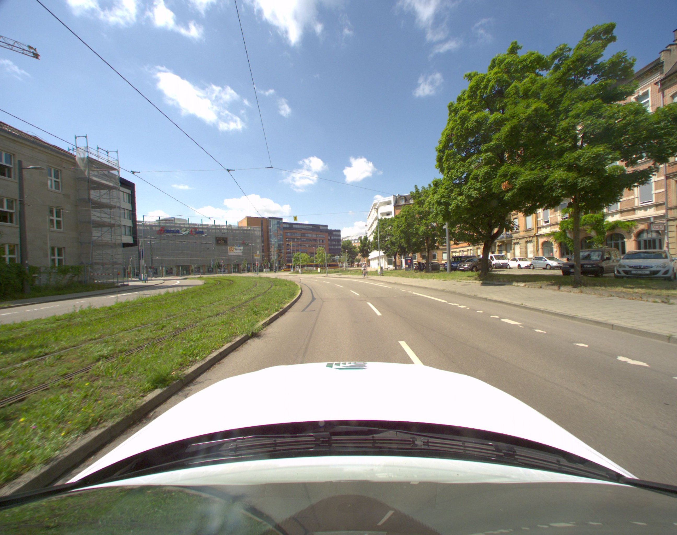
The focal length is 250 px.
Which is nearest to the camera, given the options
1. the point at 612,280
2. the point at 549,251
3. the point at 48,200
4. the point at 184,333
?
the point at 184,333

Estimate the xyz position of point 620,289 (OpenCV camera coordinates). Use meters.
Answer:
(9.59, 0.81, 8.75)

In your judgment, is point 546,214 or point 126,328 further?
point 546,214

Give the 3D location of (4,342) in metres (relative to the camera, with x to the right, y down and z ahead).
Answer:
(-7.42, 1.65, 5.54)

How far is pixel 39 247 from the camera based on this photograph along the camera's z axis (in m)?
21.4

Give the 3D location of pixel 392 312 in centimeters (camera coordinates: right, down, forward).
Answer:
(169, 157, 873)

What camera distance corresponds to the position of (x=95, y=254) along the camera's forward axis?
24546mm

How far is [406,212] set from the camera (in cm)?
3005

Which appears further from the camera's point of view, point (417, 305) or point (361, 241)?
point (361, 241)

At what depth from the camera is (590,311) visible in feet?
23.5

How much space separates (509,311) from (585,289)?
397 cm

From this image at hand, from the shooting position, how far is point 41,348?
485 centimetres

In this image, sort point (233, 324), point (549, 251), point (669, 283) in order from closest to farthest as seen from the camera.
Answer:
point (233, 324), point (669, 283), point (549, 251)

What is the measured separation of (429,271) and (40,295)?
113 feet

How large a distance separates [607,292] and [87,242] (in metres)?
37.2

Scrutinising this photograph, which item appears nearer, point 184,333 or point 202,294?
point 184,333

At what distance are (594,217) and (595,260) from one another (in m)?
15.7

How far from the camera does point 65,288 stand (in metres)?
19.8

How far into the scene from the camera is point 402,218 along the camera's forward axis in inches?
1354

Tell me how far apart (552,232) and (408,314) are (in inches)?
1306

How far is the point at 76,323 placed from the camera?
761cm

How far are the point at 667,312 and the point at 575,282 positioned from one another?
5088 millimetres

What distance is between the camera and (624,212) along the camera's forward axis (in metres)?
23.2
